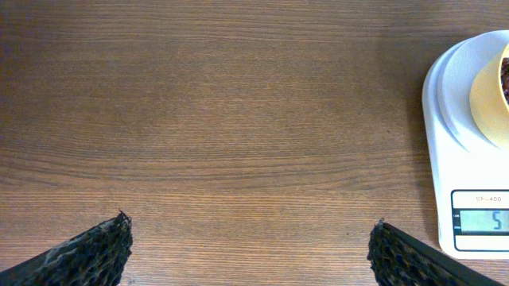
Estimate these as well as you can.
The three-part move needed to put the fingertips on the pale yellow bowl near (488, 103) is 19.9 cm right, 0.7 cm up and 14.0 cm forward.
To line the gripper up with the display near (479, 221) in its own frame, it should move 20.7 cm right and 9.5 cm down.
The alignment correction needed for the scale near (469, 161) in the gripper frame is 20.4 cm right and 5.0 cm down.
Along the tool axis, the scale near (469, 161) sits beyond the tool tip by 13.9 cm.
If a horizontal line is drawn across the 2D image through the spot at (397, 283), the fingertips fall above it.
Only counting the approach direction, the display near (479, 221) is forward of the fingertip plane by 10.9 cm.
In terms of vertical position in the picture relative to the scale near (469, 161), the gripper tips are further down.
